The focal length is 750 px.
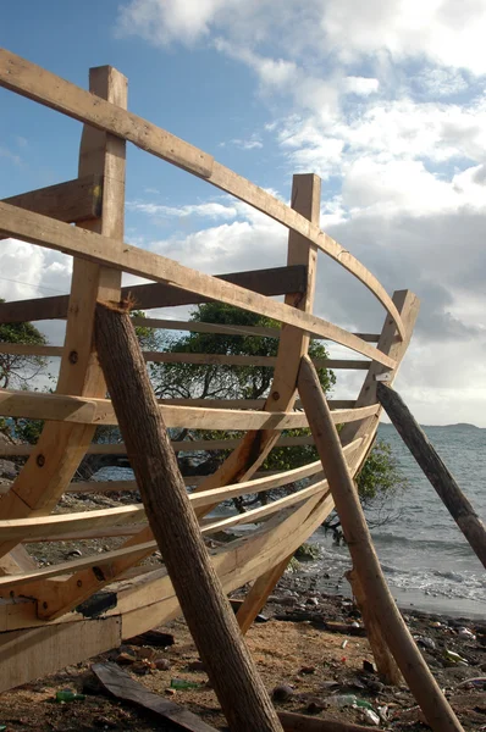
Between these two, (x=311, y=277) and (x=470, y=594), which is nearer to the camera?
(x=311, y=277)

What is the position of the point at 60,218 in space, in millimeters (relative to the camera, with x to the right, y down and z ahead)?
(-707, -570, 2900)

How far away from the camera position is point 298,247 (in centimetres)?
432

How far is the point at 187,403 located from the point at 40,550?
376 centimetres

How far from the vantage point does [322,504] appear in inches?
216

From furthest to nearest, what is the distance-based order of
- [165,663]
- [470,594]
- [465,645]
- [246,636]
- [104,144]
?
[470,594]
[465,645]
[246,636]
[165,663]
[104,144]

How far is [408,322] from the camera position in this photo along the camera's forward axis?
6660 mm

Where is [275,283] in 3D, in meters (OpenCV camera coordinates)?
(0.19, -0.47, 4.31)

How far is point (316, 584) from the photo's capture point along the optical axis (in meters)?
11.7

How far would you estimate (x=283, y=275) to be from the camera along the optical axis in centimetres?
429

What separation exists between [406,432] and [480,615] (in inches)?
255

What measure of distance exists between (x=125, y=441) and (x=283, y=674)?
3727 millimetres

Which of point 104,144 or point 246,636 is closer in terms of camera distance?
point 104,144

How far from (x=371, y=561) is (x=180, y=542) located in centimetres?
188

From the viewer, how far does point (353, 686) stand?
18.2 feet

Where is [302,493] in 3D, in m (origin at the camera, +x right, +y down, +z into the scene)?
(0.37, 0.80, 4.71)

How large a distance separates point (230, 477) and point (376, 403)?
206 centimetres

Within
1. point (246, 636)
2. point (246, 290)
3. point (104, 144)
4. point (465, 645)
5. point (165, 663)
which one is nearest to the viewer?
point (104, 144)

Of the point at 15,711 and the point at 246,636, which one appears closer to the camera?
the point at 15,711

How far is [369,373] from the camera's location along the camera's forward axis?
6125mm

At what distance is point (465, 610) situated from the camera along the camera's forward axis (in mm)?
11250

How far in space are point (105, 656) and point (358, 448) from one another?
2488 mm

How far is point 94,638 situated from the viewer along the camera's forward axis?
3.49 metres
